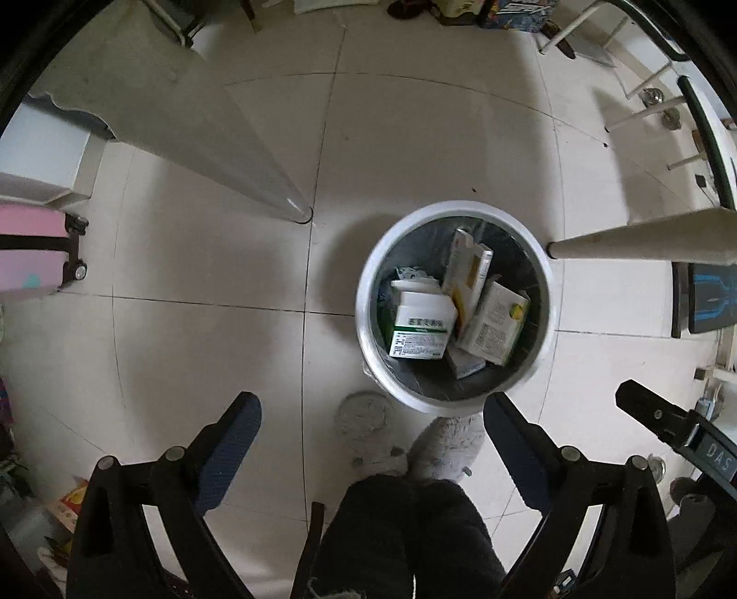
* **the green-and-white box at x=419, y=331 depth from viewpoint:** 0.357 meters
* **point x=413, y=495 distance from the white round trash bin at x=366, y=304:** 0.433 meters
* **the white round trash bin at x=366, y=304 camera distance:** 0.306 meters
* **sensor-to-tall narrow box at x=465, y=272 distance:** 0.341 meters
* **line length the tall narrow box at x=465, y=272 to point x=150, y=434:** 0.899 meters
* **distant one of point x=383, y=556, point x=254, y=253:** point x=254, y=253
